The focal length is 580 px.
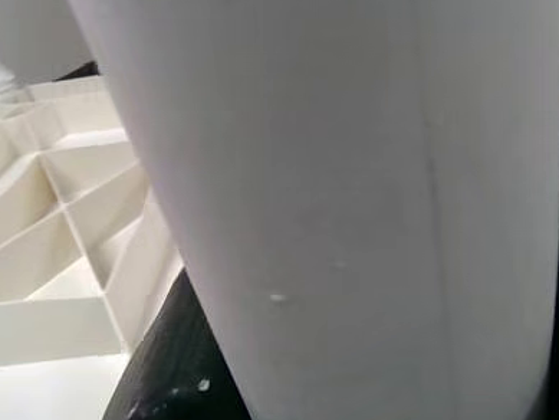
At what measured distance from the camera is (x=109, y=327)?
244mm

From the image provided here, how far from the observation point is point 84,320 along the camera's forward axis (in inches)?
9.61

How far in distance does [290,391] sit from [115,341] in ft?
0.645

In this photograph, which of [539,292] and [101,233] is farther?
[101,233]

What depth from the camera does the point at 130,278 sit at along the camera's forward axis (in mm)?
269

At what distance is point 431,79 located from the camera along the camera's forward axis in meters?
0.050

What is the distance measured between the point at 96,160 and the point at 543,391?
345 millimetres

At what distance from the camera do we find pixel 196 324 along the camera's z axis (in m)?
0.065

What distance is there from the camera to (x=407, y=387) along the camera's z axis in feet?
0.180

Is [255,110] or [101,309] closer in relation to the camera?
[255,110]

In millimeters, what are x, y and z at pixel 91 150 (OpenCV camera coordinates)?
(-118, -38, 376)

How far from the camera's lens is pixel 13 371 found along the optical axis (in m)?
0.234

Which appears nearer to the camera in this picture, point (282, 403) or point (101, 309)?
point (282, 403)

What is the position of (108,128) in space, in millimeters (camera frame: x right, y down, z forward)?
(-128, -62, 451)

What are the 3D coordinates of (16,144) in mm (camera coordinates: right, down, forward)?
(-183, -47, 422)

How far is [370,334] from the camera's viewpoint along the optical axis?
5.4 centimetres

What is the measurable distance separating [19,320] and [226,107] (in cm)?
22.0

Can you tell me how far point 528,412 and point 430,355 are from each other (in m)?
0.015

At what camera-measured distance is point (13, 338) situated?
0.786 feet
